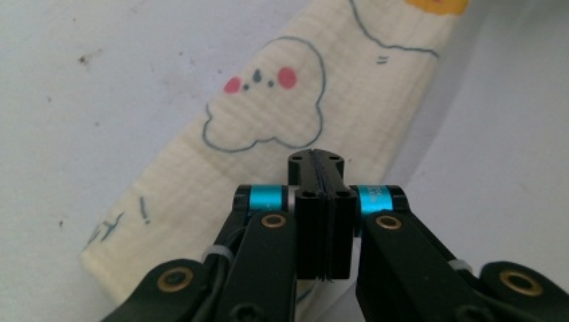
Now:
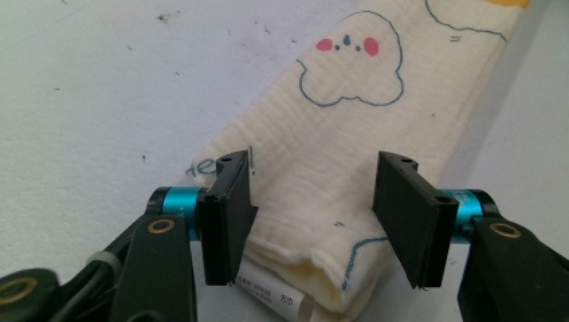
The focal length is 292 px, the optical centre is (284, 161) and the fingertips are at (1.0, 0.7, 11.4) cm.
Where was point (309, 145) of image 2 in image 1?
[215, 188]
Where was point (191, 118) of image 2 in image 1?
[109, 174]
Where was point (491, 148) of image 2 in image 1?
[425, 178]
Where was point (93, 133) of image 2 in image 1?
[10, 201]
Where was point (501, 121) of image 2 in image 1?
[438, 144]
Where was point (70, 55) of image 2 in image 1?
out of view
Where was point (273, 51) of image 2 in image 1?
[196, 87]
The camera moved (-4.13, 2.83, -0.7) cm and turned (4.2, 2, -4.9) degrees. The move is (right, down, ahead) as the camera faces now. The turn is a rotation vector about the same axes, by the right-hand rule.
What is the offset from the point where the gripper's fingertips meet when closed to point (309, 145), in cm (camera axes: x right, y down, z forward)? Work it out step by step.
In image 1: (215, 188)
Lens distortion: small
Corrected for the turn = (215, 188) rotated by (-4.2, -2, 4.9) degrees = (200, 204)
Disparity in x = 200 − 309 = -109 px
Pixels from centre = 200 − 284 = -84 px
Depth = (focal length × move right − pixels from centre × move ahead) / disparity = (292 × (-4.13) − (-84) × (-0.7)) / (-109) = (-1205.96 − 58.8) / (-109) = -1264.76 / (-109) = 11.6 cm
Right of the camera = (x − centre x) × depth / focal length = (309 − 284) × 11.6 / 292 = 1.0 cm
Down from the camera = (y − centre y) × depth / focal length = (145 − 161) × 11.6 / 292 = -0.6 cm
Offset = (right, down, depth) − fingertips = (1.0, -0.6, 11.6) − (1.0, 0.7, 11.4) = (0.0, -1.3, 0.2) cm
If I closed now, would that point be between the fingertips? maybe
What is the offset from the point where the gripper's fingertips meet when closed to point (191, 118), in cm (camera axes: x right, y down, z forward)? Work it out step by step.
In image 1: (109, 174)
Lens distortion: small
Corrected for the turn = (109, 174) rotated by (-4.2, -2, 4.9) degrees = (93, 180)
Disparity in x = 93 − 191 = -98 px
Pixels from centre = 93 − 284 = -191 px
Depth = (focal length × move right − pixels from centre × move ahead) / disparity = (292 × (-4.13) − (-191) × (-0.7)) / (-98) = (-1205.96 − 133.7) / (-98) = -1339.66 / (-98) = 13.7 cm
Right of the camera = (x − centre x) × depth / focal length = (191 − 284) × 13.7 / 292 = -4.4 cm
Down from the camera = (y − centre y) × depth / focal length = (118 − 161) × 13.7 / 292 = -2.0 cm
Offset = (right, down, depth) − fingertips = (-4.4, -2.0, 13.7) − (1.0, 0.7, 11.4) = (-5.4, -2.7, 2.3) cm
If I closed now, would that point be between the fingertips? no
